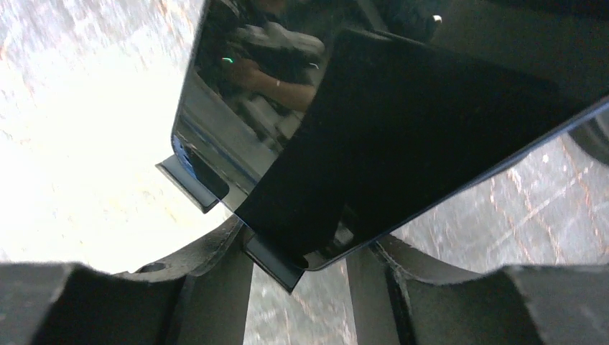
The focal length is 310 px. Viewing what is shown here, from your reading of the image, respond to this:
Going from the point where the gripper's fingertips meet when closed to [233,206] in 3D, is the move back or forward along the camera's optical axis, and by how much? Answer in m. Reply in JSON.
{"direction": "back", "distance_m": 0.039}

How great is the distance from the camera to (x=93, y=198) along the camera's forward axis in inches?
6.00

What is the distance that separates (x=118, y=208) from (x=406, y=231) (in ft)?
0.484

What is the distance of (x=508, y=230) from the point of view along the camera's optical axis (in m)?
0.168

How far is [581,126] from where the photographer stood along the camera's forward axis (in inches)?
6.26

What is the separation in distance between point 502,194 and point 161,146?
180mm

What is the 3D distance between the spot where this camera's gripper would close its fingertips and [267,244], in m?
0.040

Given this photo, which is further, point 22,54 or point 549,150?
point 549,150

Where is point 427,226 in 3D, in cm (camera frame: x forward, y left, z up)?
(16.5, -6.6, -2.8)

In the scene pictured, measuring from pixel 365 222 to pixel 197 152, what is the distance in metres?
0.058

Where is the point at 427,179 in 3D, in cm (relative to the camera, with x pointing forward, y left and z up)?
(6.5, -2.6, -0.1)

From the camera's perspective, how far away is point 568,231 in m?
0.171

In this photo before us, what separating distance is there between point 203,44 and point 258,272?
0.119m

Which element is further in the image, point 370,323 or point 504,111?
point 370,323

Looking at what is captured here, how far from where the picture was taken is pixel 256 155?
0.088 metres

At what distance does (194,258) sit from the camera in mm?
82

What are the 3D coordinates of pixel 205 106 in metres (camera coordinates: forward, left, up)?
(0.086, 0.027, 0.019)

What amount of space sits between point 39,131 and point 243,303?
0.429 ft

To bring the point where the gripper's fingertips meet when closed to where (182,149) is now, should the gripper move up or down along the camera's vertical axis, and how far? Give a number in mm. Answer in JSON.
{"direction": "up", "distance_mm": 25}

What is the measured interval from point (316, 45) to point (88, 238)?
155 millimetres

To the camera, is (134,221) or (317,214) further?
(134,221)

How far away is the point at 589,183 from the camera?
0.557 ft

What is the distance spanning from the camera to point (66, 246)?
0.153 m

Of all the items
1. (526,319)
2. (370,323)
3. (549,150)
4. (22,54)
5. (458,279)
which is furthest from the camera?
(549,150)

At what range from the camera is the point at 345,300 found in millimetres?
165

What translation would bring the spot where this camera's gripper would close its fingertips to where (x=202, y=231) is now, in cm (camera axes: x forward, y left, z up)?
(0.8, 5.0, -1.3)

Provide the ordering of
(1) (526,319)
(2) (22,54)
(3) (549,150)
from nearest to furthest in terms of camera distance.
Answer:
(1) (526,319), (2) (22,54), (3) (549,150)
